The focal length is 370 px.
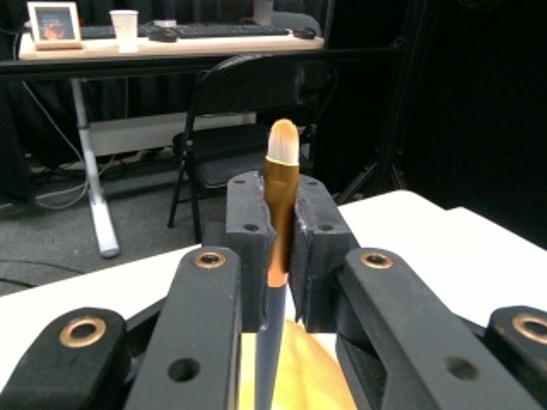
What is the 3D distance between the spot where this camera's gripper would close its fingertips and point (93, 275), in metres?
0.378

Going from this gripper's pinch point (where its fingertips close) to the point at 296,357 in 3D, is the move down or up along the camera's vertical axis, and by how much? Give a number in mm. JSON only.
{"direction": "down", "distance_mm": 89}

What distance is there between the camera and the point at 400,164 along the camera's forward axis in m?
1.441

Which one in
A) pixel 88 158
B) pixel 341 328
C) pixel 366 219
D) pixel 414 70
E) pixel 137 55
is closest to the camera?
pixel 341 328

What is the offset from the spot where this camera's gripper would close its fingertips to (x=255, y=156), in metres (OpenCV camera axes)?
(-0.062, -0.166, 1.096)

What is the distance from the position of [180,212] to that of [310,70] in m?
0.881

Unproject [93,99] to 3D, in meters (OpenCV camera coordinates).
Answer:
(-0.817, -0.477, 1.625)

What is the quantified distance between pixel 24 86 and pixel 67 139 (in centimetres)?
27.7

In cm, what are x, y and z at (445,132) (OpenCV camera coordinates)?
(55.5, -23.6, 123.8)

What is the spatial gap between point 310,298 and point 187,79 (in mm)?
1855

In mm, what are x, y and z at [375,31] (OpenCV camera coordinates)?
(343, -590, 1280)

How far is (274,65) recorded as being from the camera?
98.2 centimetres

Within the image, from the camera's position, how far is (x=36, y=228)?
4.851 feet

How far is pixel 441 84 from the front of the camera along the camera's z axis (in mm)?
1220

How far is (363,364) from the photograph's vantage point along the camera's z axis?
0.074 metres

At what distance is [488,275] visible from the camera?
44.5 centimetres

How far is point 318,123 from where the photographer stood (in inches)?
52.19

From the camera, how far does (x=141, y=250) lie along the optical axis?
140.2 cm

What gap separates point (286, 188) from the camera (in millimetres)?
100

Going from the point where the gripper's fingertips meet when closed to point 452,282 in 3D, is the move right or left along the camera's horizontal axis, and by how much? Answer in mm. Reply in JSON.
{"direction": "right", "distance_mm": 197}

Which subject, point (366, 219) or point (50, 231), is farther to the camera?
point (50, 231)

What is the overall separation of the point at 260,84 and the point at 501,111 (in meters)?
0.667

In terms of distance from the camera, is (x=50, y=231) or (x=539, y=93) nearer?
(x=539, y=93)

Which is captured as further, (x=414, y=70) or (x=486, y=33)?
(x=414, y=70)

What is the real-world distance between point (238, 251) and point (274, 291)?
3.1 centimetres

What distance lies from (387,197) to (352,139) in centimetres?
85.4

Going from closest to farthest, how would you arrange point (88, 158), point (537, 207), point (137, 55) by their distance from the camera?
point (137, 55) → point (537, 207) → point (88, 158)
